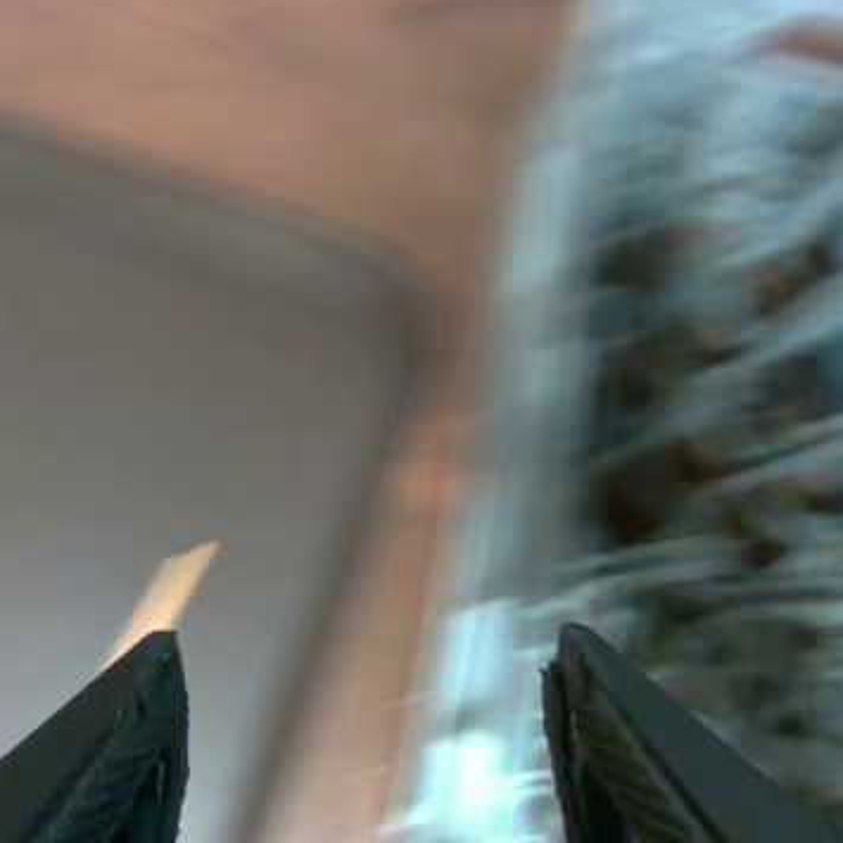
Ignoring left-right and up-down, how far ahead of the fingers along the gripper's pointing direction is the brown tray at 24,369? 22.8 cm
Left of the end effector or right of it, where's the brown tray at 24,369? left
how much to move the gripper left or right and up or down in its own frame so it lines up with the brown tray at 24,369 left 14.0 cm, down 4.7 cm
